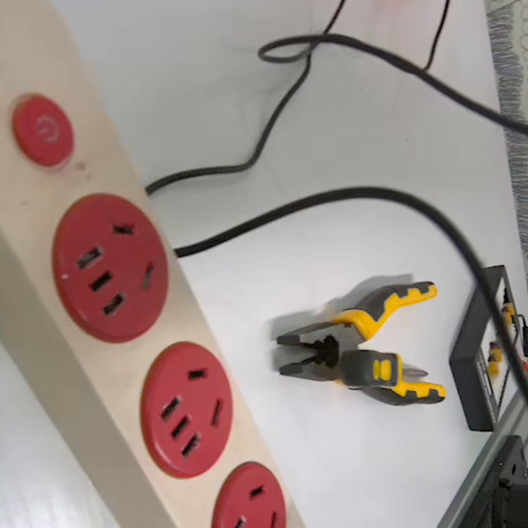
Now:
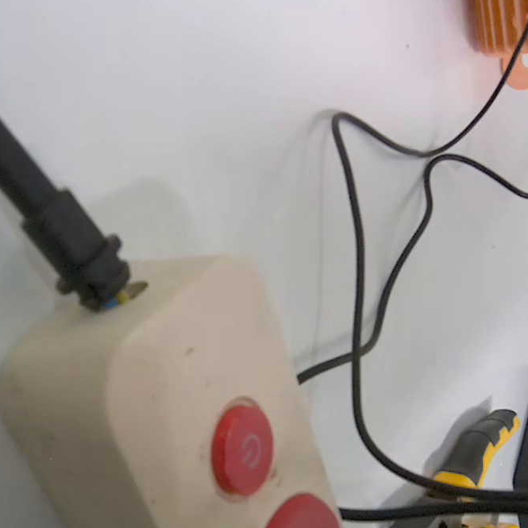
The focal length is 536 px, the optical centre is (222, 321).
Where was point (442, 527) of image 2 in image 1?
[331, 340]
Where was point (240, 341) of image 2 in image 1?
[34, 51]
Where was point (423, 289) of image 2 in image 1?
[311, 149]
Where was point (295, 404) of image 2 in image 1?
[104, 124]
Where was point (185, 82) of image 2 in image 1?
out of view
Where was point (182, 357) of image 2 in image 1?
out of view
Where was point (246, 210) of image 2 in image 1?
[88, 21]
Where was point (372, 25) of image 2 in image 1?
out of view
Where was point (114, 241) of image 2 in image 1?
out of view
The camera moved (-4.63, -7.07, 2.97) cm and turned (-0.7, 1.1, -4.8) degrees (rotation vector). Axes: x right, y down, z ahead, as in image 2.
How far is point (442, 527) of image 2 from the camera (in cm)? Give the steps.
Match in image 1: (331, 340)
Lens distortion: small, but non-square pixels can throw off triangulation
Estimated depth ≈ 22.5 cm
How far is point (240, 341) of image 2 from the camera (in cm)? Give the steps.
Match in image 1: (34, 51)
Lens distortion: small, but non-square pixels can throw off triangulation
Estimated depth ≈ 9.9 cm
